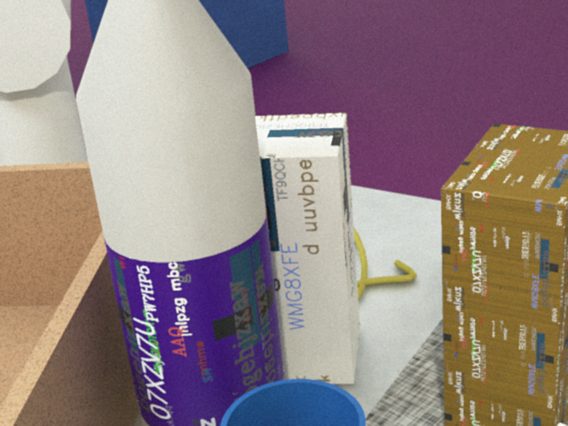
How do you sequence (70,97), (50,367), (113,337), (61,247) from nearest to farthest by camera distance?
(50,367) → (113,337) → (61,247) → (70,97)

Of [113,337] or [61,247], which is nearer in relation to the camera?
[113,337]

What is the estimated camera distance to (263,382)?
1.680 feet

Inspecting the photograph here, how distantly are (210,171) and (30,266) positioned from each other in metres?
0.32

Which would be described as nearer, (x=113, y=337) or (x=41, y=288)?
(x=113, y=337)

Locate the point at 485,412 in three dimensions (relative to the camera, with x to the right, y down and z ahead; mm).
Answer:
(117, 116, 534)

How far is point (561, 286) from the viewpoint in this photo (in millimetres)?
474

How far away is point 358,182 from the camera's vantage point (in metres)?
2.54

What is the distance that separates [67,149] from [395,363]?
0.38 m

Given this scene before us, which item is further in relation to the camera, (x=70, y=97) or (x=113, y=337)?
(x=70, y=97)

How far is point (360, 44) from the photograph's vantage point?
3678 millimetres

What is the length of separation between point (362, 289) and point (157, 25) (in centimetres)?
33.5

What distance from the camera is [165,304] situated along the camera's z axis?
1.546 ft

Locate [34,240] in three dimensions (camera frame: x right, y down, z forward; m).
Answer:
(-0.190, 0.021, 0.699)

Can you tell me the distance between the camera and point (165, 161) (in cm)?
43.4

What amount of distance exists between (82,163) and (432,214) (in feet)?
1.02

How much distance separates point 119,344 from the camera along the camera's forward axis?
56.6cm

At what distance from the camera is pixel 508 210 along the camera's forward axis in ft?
1.54

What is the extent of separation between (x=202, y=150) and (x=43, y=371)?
0.436 feet

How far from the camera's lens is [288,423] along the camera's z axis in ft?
1.53

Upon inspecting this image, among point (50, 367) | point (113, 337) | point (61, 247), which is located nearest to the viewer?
point (50, 367)

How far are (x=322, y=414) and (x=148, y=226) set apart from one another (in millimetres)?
128

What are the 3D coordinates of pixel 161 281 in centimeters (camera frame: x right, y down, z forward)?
(-6.2, 3.5, 46.5)
